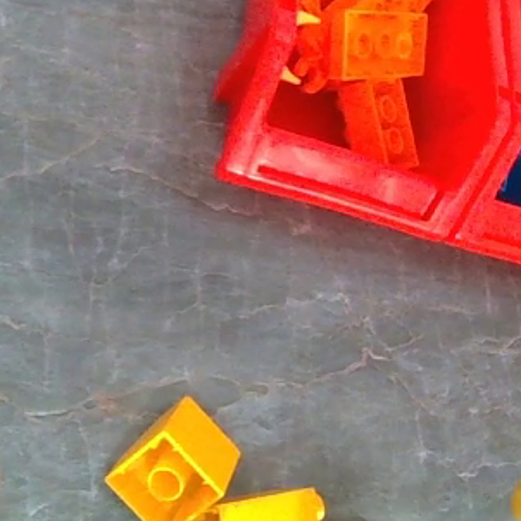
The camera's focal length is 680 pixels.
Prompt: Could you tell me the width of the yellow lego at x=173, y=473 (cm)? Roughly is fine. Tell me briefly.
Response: About 4 cm, judging by the image.

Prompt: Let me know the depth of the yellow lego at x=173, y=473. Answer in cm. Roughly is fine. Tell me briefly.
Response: Roughly 24 cm from the viewpoint.

